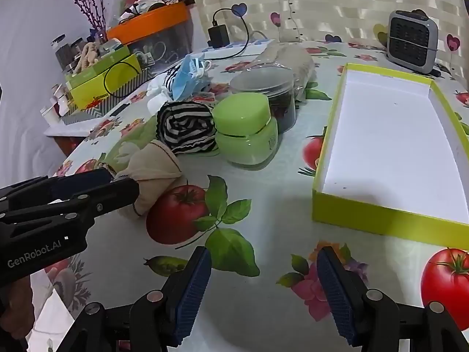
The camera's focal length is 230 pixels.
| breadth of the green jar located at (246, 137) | 0.056 metres |
